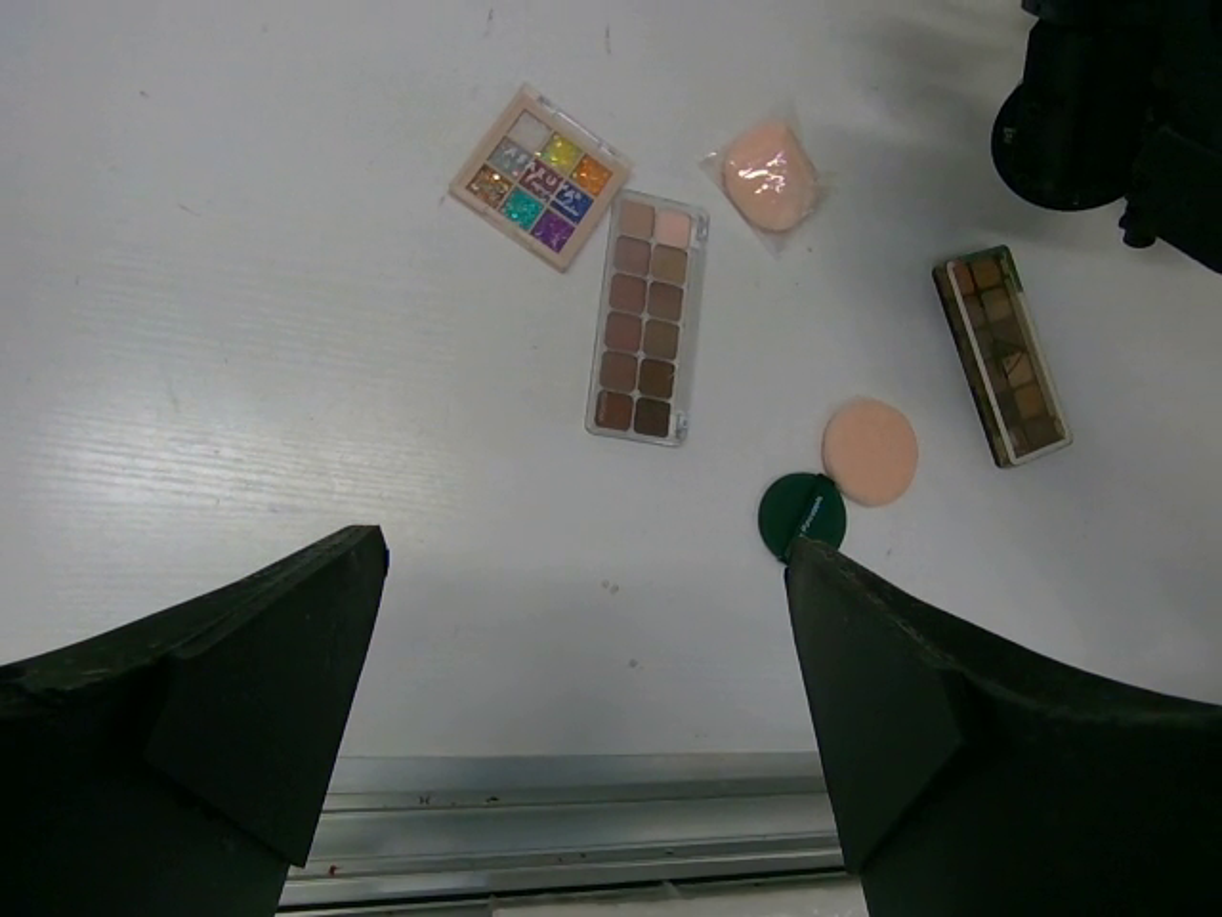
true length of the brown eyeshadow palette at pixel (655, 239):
13.4 cm
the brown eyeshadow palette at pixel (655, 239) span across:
5.2 cm
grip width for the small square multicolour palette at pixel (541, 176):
7.1 cm
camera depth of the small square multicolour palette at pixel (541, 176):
38.9 cm
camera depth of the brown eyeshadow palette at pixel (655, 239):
40.3 cm
